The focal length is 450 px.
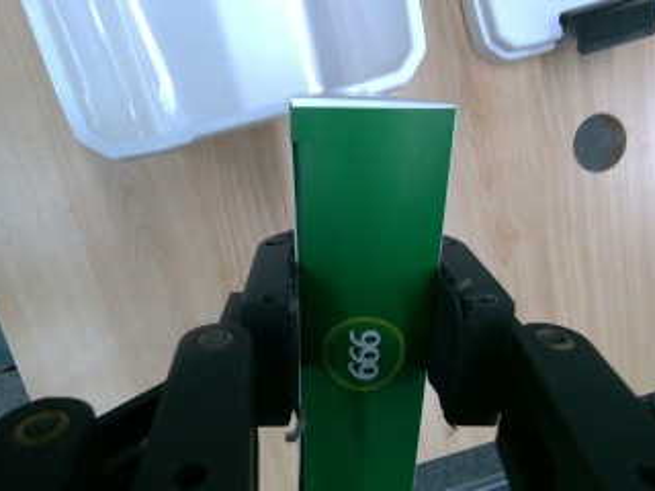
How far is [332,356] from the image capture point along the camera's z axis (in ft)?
0.309

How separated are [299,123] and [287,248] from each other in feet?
0.105

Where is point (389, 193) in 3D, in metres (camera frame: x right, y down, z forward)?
(0.012, -0.010, 0.084)

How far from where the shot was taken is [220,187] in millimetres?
344

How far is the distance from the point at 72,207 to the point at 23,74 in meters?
0.099

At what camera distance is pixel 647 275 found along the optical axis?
406 millimetres

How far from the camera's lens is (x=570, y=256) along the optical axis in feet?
1.288

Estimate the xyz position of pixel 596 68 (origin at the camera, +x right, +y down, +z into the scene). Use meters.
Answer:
(0.220, -0.145, 0.364)

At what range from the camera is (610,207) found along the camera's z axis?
389 millimetres

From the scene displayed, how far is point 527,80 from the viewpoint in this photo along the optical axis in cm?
35.9

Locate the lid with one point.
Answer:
(553,27)

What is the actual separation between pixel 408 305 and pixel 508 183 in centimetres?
31.9

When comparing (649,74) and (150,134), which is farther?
(649,74)

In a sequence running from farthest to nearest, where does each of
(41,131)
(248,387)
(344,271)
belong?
(41,131) → (344,271) → (248,387)

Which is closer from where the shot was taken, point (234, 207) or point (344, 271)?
point (344, 271)

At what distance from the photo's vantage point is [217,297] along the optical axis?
0.359 meters

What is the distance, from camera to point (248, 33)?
32.5 centimetres

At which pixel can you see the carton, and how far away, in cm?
(371, 246), 8.7 cm

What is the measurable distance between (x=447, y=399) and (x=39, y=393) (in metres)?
0.382
